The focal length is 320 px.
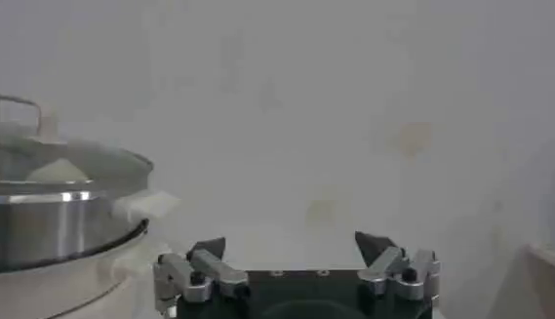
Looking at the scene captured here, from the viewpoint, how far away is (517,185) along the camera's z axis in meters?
0.65

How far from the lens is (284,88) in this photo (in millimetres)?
658

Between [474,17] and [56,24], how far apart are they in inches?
33.63

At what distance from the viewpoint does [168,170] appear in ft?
2.23

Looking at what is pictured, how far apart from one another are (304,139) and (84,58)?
49.2cm

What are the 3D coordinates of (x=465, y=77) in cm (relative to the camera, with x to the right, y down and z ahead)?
(37.4, -16.2, 63.9)

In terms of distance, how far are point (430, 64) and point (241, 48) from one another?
0.38 meters

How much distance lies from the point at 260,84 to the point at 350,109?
18.8 centimetres

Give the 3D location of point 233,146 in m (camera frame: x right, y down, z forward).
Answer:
(-0.090, -0.026, 0.668)

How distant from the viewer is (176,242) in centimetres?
68.2

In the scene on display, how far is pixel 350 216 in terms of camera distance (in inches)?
26.11

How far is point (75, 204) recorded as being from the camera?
0.28 m

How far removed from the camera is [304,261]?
67.4cm

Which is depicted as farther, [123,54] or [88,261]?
[123,54]

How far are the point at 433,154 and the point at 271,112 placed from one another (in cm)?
33.8

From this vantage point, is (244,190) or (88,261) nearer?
(88,261)

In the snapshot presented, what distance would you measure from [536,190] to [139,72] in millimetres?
847

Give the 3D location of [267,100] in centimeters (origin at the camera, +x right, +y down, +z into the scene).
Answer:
(-2.0, -11.8, 66.0)

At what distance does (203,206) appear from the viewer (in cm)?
67.8

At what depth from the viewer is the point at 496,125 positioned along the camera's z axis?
2.102 ft

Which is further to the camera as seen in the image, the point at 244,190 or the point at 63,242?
the point at 244,190
